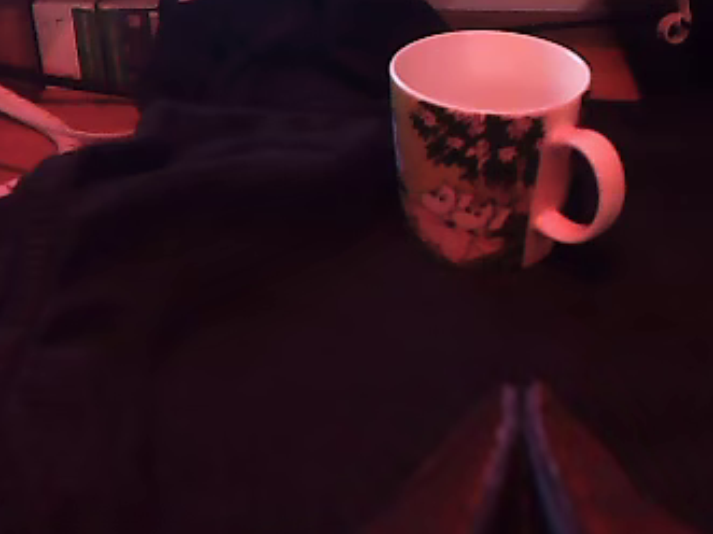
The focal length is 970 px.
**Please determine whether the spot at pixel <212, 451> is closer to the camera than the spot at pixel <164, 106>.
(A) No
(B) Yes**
B

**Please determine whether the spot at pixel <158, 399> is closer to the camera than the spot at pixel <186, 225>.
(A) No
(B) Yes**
B

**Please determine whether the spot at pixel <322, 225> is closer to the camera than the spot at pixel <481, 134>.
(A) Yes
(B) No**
B

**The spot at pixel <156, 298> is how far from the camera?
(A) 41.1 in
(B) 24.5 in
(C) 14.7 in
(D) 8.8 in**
C

